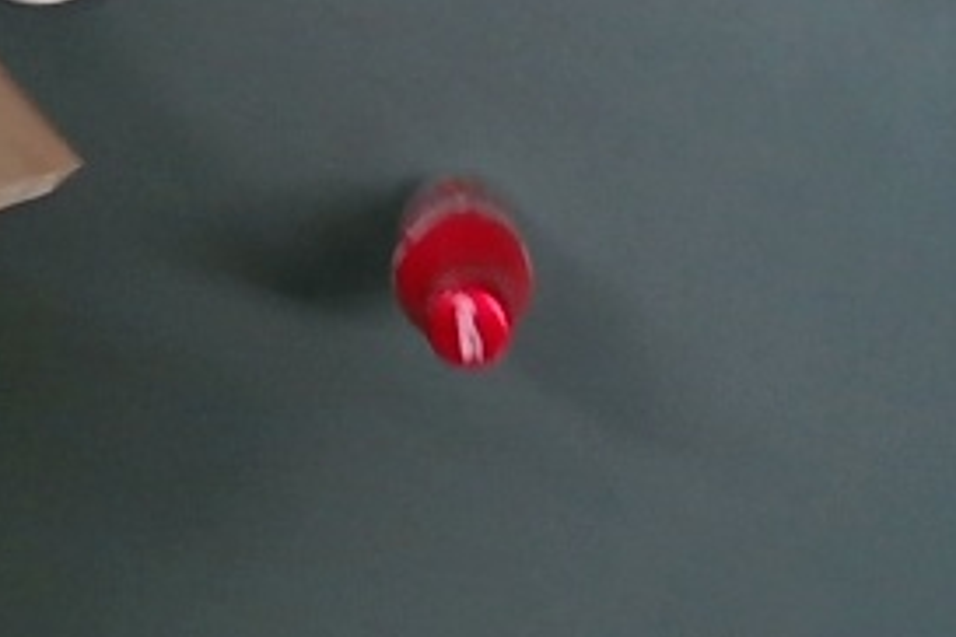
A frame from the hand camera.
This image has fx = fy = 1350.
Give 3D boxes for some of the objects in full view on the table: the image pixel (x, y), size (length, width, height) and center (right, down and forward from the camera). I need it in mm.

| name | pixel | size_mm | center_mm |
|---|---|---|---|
| red bottle | [460, 264] | [45, 39, 187] | [-8, -27, 529] |

